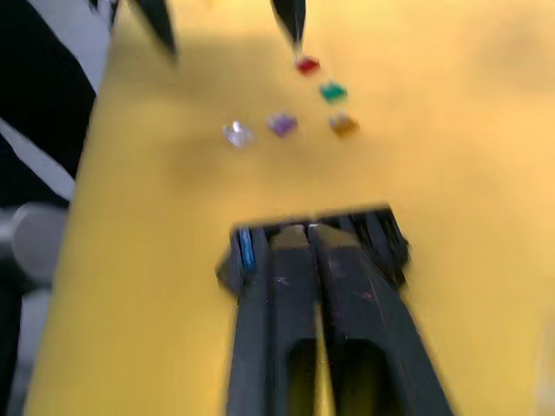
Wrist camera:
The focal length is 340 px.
How far does the camera sit from the surface at <1, 250>? (in millimeters) A rough figure will do. 338
i need the depth for the surface at <304, 142>
(in millimeters) A rough figure will do. 245
Guess how far the surface at <372, 306> is from the lens. (in millimeters) A rough figure will do. 62
depth of the surface at <233, 133>
(in millimeters) A rough figure will do. 247
How far does the surface at <31, 215> lie from the point of view of this shot? (in millimeters) A rough figure will do. 371
closer one? the surface at <28, 230> / the surface at <237, 335> surface at <237, 335>
